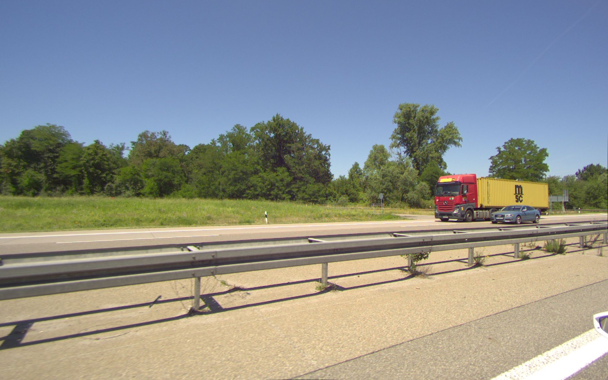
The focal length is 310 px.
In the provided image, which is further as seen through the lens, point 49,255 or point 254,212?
point 254,212

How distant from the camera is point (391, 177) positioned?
244 feet

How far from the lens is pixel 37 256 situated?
790 centimetres

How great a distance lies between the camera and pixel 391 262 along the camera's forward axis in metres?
6.89

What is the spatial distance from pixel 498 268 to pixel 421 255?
202cm

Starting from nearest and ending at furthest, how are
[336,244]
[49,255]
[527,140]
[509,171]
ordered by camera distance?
[336,244], [49,255], [509,171], [527,140]

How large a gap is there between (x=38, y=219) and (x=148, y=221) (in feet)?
21.3

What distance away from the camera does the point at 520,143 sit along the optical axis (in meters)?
76.6

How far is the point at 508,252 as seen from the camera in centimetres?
835

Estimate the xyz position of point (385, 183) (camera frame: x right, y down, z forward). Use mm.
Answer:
(18312, -1859, 72318)

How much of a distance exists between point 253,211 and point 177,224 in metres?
11.1

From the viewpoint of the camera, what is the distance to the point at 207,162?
250ft

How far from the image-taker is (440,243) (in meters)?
6.03

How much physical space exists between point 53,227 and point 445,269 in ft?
64.9

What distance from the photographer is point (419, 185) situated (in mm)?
69382

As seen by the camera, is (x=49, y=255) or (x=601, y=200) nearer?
(x=49, y=255)

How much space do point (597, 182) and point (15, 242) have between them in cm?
10608

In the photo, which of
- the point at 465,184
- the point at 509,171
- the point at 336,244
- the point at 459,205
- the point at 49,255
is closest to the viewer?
the point at 336,244

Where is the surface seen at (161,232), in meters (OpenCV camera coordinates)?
(-6.57, 1.78, 14.17)

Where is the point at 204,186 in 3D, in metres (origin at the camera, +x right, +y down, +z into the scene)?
(-24.84, -1.49, 76.27)

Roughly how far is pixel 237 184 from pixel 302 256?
72457 millimetres

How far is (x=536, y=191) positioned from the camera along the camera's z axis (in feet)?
107
